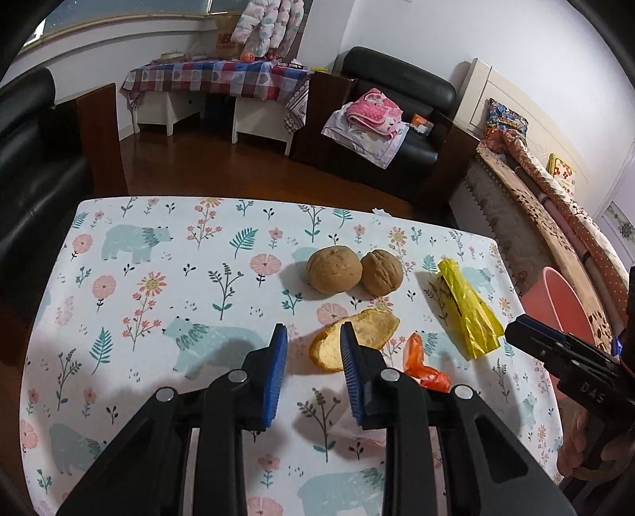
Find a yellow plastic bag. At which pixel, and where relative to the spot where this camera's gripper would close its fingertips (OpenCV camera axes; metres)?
(468, 312), offset (0.131, 0.002, 0.047)

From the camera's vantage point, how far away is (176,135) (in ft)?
4.245

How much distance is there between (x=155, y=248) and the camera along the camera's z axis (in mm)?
162

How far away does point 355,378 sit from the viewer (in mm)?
76

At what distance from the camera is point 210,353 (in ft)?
0.430

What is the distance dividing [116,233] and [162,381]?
0.134 m

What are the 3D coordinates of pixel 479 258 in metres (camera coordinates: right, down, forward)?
(0.211, -0.014, 0.264)

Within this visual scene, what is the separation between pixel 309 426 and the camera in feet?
0.391

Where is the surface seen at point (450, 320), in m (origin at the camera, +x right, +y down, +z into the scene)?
(0.122, 0.046, 0.194)

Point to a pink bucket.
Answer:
(556, 302)

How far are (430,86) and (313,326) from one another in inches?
69.98

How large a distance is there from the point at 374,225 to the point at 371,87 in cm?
148.7

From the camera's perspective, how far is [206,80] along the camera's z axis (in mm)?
963

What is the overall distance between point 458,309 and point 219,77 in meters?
1.462

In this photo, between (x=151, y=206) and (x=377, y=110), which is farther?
(x=377, y=110)

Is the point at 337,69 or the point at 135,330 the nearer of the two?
the point at 135,330

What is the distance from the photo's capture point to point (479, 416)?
0.049 m

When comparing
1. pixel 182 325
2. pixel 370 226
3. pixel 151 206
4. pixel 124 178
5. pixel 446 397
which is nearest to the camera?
pixel 446 397

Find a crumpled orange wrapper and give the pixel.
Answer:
[427,367]

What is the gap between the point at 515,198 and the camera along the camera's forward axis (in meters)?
0.674
